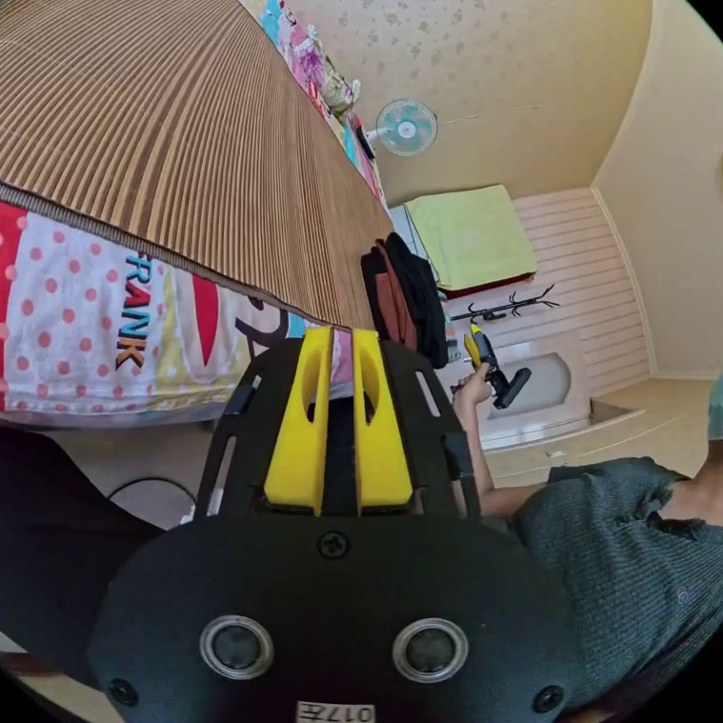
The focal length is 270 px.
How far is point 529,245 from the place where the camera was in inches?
74.46

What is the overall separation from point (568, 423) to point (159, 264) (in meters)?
2.87

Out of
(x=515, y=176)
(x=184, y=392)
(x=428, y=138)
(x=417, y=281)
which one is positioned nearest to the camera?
(x=184, y=392)

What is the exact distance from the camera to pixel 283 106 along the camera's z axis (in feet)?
1.26

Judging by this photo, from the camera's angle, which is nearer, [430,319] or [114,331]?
[114,331]

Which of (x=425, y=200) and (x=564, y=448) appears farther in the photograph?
(x=425, y=200)

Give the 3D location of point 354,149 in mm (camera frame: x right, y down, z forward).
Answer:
(-19, -933, 954)

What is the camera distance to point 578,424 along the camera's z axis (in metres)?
2.00

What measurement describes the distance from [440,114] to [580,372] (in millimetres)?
2390

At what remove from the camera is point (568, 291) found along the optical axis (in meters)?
2.02

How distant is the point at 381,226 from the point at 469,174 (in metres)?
1.50

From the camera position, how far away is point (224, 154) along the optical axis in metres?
0.23

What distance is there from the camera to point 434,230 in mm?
2000

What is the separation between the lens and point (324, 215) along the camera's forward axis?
50.0 cm

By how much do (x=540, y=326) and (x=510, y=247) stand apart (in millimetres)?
759

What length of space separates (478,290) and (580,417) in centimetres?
154.7

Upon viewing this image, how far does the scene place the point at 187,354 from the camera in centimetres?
18.2

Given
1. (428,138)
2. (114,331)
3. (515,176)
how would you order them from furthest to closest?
(515,176)
(428,138)
(114,331)

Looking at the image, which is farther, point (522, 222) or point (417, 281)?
point (522, 222)

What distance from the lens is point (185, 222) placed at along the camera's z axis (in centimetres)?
18.0

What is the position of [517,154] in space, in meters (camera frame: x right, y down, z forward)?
(1.300, -1.619, 1.542)

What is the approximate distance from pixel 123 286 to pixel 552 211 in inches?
123.79

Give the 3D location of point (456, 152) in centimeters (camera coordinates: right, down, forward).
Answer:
(74.6, -154.0, 156.3)
